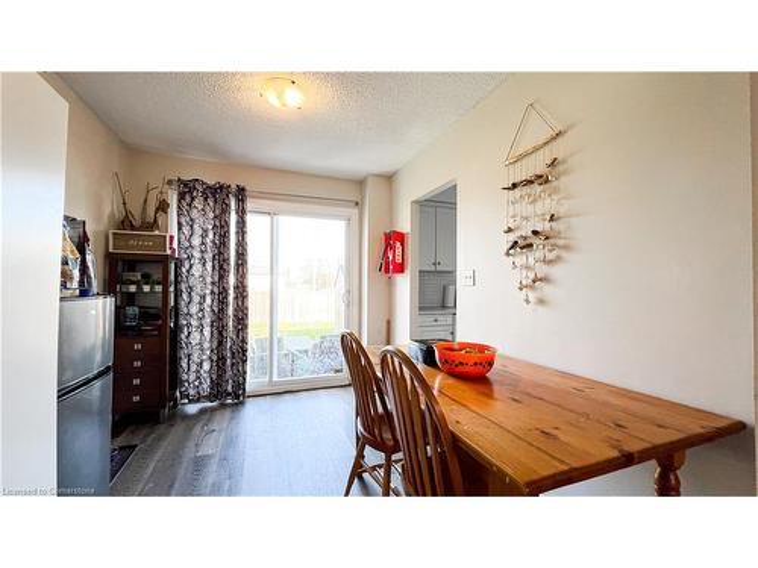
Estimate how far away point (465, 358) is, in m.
1.32
